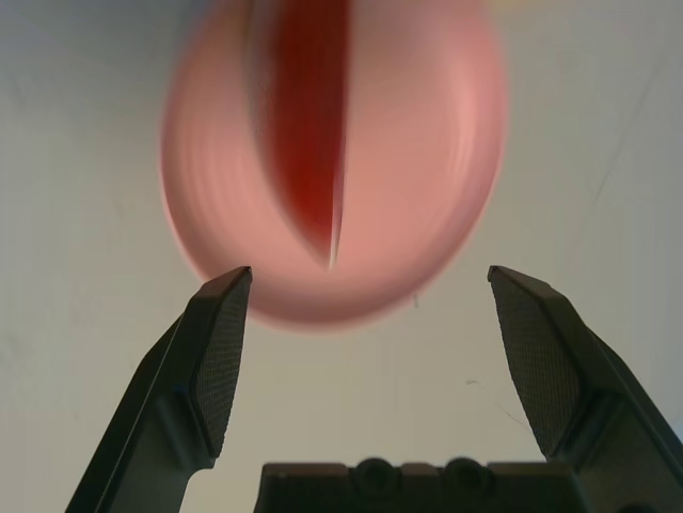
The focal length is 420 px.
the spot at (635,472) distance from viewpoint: 71 millimeters
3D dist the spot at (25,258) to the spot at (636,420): 241 millimeters
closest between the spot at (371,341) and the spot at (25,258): the spot at (25,258)
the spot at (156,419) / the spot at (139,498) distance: 13 millimeters
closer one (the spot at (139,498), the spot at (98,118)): the spot at (139,498)
